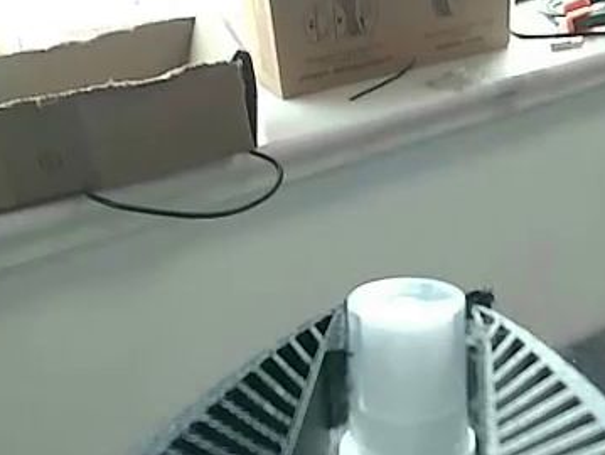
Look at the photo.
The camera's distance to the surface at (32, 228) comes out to 39.8cm.
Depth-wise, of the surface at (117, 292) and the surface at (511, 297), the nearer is the surface at (117, 292).
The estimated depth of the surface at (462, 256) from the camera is 57.1cm.
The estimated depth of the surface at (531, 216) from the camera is 58.8cm.
